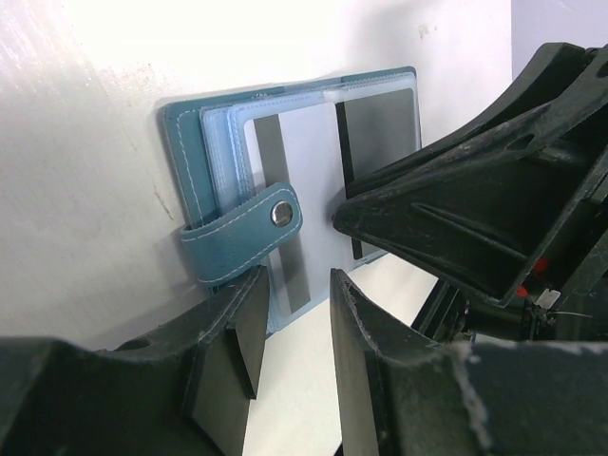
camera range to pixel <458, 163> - 5.8in
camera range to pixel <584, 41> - 18.2in
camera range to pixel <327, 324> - 8.2in
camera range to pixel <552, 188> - 5.5in
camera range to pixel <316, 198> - 6.6in
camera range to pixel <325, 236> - 7.0in
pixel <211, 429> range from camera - 2.8in
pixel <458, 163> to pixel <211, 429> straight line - 5.1in
